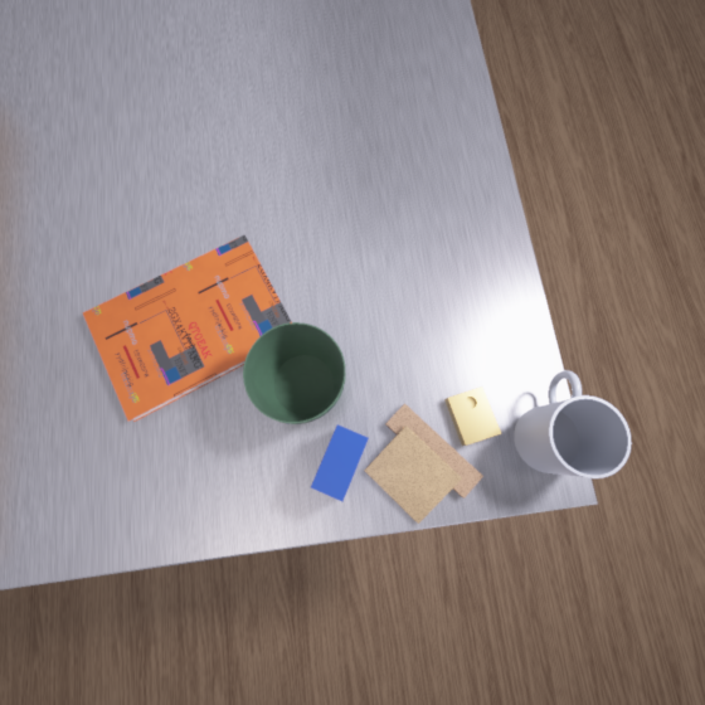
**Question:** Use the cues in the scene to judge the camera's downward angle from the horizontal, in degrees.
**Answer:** 77

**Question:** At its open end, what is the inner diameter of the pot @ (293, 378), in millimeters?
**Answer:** 113

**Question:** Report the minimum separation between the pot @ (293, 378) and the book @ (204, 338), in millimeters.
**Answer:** 16

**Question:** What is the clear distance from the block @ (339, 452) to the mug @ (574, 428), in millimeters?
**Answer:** 194

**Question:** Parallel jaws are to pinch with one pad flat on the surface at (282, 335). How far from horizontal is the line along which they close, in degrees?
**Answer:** 5

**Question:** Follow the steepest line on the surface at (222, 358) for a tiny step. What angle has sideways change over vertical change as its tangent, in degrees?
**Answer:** 90

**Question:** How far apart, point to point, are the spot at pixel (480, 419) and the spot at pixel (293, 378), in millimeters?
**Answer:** 251

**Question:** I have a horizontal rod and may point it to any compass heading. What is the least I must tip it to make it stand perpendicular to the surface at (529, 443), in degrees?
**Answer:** 0

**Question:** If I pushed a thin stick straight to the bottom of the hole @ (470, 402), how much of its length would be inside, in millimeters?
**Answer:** 7

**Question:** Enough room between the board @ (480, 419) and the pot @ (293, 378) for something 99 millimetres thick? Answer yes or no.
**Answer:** Yes

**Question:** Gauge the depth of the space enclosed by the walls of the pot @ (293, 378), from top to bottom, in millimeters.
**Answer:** 93

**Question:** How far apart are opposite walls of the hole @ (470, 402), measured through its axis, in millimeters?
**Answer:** 16

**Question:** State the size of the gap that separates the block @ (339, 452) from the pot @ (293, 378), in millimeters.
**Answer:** 18

